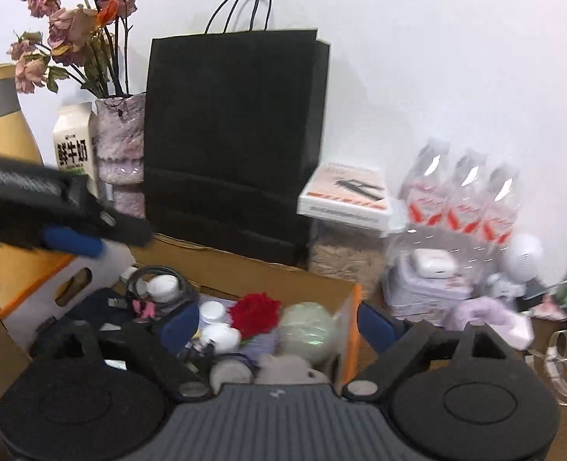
Q: Is it the surface at (287, 12) or the surface at (36, 291) that's closer to the camera?
A: The closer one is the surface at (36, 291).
Q: At what distance from the camera does the surface at (293, 232) appear? Round it.
A: Roughly 37cm.
Q: How far is the surface at (240, 146) from me, looking through this camera? Round it.
A: Roughly 34cm.
Q: In three-dimensional space, how far apart are the surface at (215, 228) and the surface at (245, 194)? Round it.
A: That's roughly 8cm.
Q: How far is it from the surface at (36, 291) over to the surface at (236, 94)? Round it.
A: Close to 32cm.
